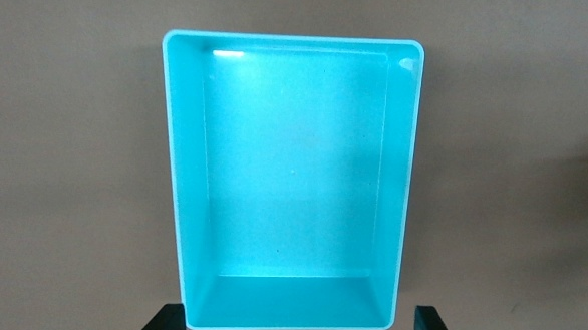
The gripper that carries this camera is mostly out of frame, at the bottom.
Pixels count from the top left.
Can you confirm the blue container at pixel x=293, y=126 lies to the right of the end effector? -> no
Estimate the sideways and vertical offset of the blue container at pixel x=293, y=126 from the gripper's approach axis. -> left by 2.8 centimeters; up by 10.1 centimeters
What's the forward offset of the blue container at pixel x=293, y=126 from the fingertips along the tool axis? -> 32.6 centimeters
